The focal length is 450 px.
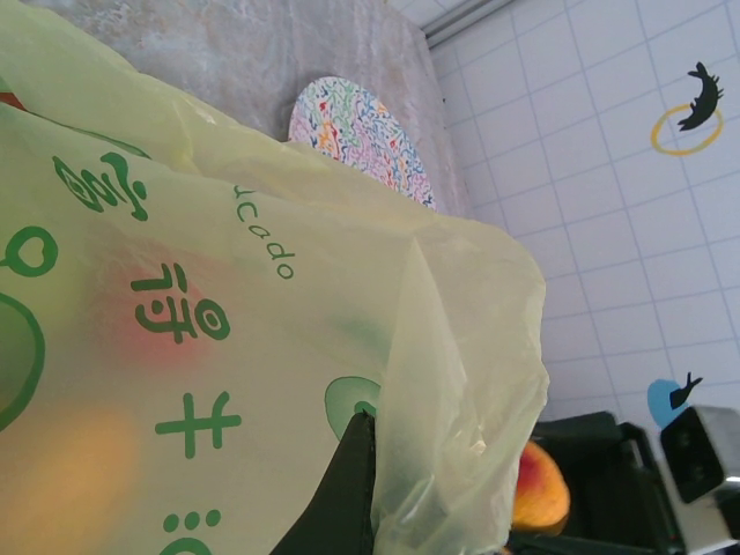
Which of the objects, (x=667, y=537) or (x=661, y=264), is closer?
(x=667, y=537)

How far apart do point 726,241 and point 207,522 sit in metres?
0.69

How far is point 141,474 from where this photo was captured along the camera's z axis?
19.6 centimetres

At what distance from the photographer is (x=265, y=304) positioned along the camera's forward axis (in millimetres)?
234

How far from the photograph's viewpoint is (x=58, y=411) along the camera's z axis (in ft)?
0.61

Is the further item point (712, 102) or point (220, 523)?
point (712, 102)

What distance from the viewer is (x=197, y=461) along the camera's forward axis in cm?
20.4

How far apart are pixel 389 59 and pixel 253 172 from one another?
0.41 m

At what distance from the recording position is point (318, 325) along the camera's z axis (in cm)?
23.1

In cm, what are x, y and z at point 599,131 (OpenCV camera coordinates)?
(33.7, -21.6, 65.5)

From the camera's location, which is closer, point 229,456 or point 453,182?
point 229,456

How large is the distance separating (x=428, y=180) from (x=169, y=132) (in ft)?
1.33

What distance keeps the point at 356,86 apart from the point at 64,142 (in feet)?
1.08

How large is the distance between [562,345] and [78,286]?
0.68 meters

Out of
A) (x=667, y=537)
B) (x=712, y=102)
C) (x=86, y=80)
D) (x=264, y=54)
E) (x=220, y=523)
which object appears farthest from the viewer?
(x=712, y=102)

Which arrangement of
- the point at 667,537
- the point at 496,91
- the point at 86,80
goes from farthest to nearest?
the point at 496,91
the point at 667,537
the point at 86,80

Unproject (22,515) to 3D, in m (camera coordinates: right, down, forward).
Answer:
(-0.130, 0.088, 0.168)

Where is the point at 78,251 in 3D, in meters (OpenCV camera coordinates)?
(-0.135, -0.013, 0.208)

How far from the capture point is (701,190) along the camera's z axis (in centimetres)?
60.1

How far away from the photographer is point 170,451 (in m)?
0.20

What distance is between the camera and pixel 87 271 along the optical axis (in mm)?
209

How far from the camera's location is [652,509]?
254 millimetres

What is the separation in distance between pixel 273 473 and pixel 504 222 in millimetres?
622
